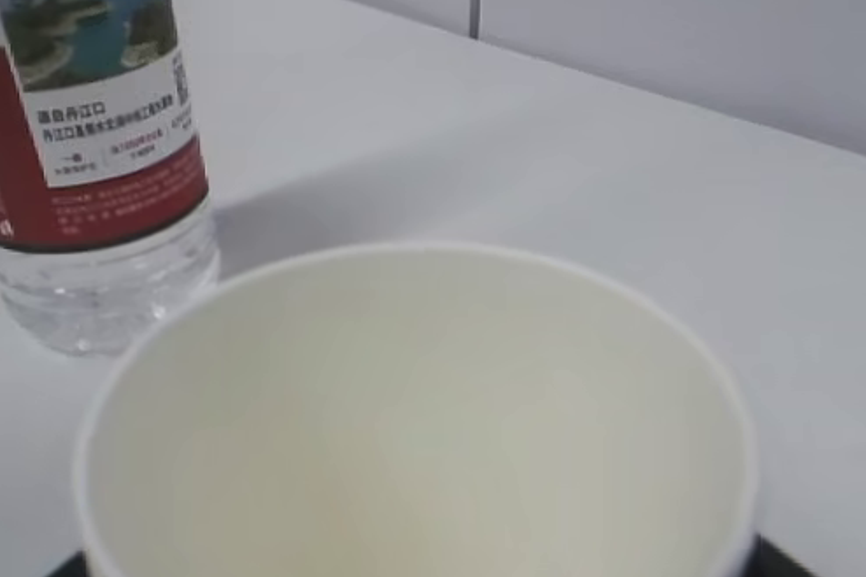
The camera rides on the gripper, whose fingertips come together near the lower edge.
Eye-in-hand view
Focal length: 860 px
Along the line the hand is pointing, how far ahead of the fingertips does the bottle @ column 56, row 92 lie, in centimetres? 11.2cm
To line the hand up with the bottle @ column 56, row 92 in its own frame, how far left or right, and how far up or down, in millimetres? left by 81mm, up by 50mm
